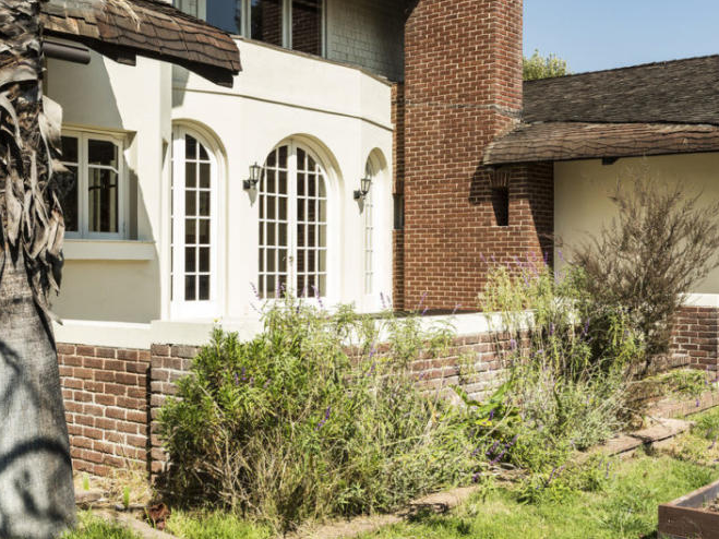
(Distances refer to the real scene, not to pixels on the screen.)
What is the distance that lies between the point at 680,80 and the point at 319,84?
5.90 metres

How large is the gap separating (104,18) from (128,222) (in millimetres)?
2719

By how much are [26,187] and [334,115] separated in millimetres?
9369

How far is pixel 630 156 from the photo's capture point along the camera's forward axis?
39.9 feet

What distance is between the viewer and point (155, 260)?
9591mm

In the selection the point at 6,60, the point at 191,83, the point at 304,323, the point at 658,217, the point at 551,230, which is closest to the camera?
the point at 6,60

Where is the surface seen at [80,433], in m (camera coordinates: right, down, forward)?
(-2.14, 1.26, 6.81)

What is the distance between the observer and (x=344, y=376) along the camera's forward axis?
5873 mm

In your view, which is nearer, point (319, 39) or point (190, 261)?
point (190, 261)

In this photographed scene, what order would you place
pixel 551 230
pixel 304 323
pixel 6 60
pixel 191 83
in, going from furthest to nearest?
pixel 551 230
pixel 191 83
pixel 304 323
pixel 6 60

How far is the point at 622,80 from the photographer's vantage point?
610 inches

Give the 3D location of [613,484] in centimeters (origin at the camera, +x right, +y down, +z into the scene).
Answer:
(181, 153, 626)

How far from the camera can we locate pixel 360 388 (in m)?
5.79

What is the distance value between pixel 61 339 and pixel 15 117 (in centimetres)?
257

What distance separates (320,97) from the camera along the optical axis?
540 inches

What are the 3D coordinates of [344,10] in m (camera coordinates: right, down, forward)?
(-0.26, -4.44, 15.17)

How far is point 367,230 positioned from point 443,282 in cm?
160

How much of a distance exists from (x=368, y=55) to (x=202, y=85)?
4.51m

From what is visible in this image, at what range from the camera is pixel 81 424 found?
680 centimetres

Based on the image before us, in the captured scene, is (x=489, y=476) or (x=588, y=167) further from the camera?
(x=588, y=167)

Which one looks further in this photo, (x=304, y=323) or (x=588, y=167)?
(x=588, y=167)

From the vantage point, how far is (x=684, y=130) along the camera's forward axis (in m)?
11.7

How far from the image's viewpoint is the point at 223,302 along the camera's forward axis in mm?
12588
